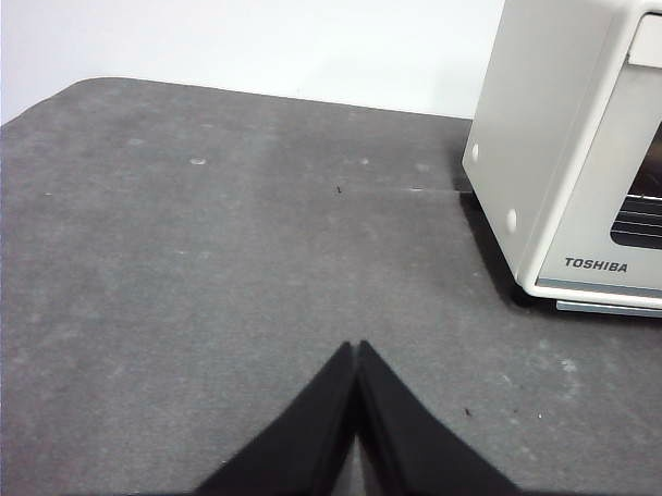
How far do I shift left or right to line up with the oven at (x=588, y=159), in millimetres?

right 128

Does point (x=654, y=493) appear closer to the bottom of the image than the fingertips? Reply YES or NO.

YES

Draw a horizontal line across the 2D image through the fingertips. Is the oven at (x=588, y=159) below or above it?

above

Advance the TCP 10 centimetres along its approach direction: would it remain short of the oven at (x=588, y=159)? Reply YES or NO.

YES

